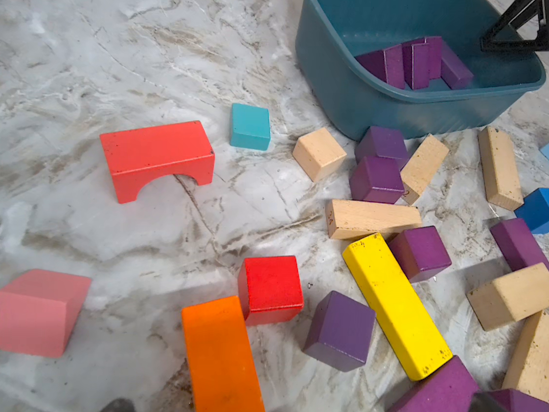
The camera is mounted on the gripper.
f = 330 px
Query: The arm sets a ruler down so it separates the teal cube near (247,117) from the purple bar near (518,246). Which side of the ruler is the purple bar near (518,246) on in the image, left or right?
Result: Right.
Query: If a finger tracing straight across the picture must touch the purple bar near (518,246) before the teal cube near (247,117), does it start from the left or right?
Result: Right.
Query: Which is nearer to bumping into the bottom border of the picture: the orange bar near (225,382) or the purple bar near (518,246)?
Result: The orange bar.
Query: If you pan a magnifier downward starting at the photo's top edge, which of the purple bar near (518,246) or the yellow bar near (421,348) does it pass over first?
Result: The purple bar.
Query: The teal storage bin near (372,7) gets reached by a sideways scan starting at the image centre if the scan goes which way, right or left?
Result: Right.
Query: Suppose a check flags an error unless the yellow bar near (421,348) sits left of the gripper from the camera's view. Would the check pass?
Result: No.
